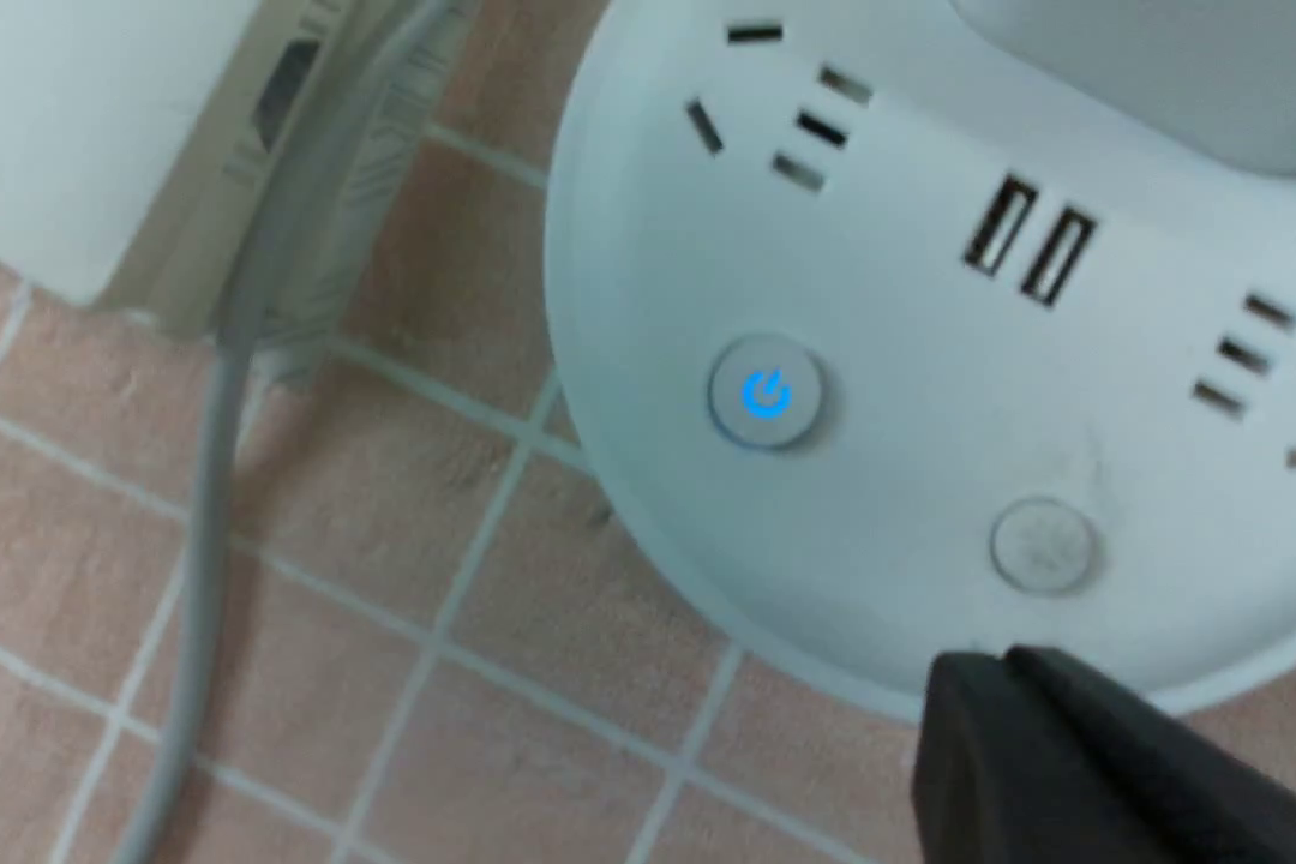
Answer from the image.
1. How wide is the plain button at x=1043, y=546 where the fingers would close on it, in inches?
0.6 in.
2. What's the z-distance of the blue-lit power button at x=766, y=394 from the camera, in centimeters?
15.8 cm.
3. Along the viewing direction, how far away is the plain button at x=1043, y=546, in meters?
0.155 m.
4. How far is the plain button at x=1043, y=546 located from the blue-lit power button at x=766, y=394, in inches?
1.7 in.
